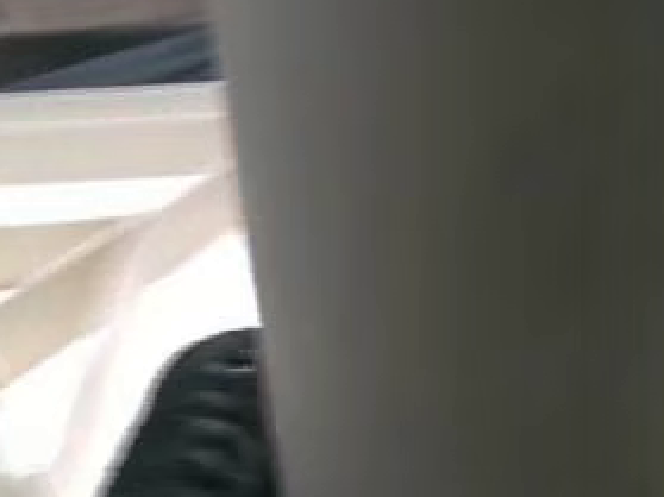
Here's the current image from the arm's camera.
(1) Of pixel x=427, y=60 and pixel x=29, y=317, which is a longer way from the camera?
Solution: Pixel x=29, y=317.
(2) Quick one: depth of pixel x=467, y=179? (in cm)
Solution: ~4.7 cm.
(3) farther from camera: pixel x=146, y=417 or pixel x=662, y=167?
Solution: Pixel x=146, y=417.
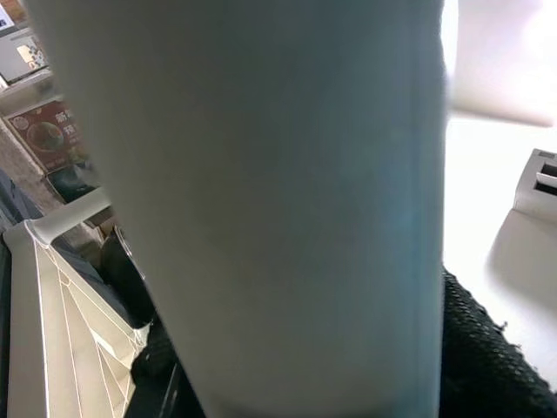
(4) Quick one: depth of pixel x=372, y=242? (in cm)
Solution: ~5.4 cm.
